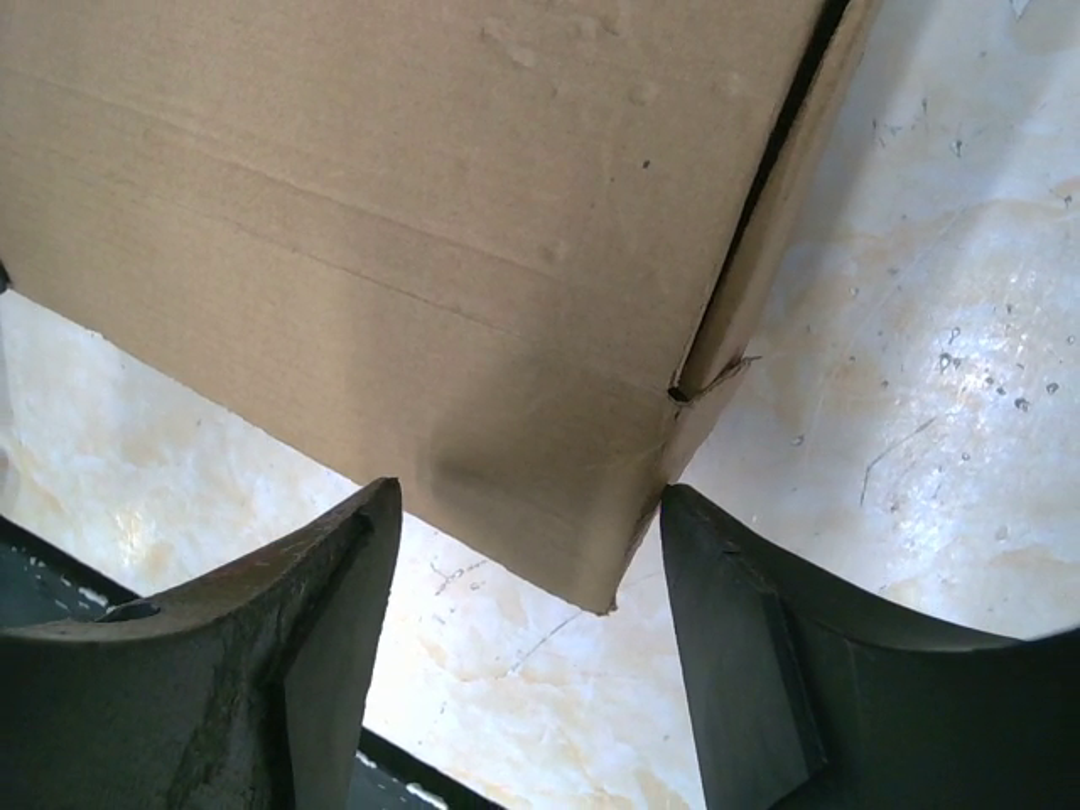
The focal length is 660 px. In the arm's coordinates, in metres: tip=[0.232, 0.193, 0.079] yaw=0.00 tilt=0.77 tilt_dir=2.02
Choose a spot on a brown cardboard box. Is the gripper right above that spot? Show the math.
Brown cardboard box: pixel (459, 243)
Where the gripper would land: (523, 499)
Offset right in the image ≈ -0.006 m
Offset up in the image ≈ 0.055 m
Image right, in the arm's axes = (cos(yaw), sin(yaw)) = (cos(0.00), sin(0.00)) = (1.000, 0.000)
Image up, in the arm's axes = (-sin(yaw), cos(yaw)) = (0.000, 1.000)
Move = offset right × image right + offset up × image up = -0.006 × (1.000, 0.000) + 0.055 × (0.000, 1.000) = (-0.006, 0.055) m
Target = tip + move = (0.232, 0.193) + (-0.006, 0.055) = (0.226, 0.248) m
Distance to move = √((-0.006)² + 0.055²) = 0.055 m
Lined up (within 0.02 m)? 0.055 ≥ 0.02, so no
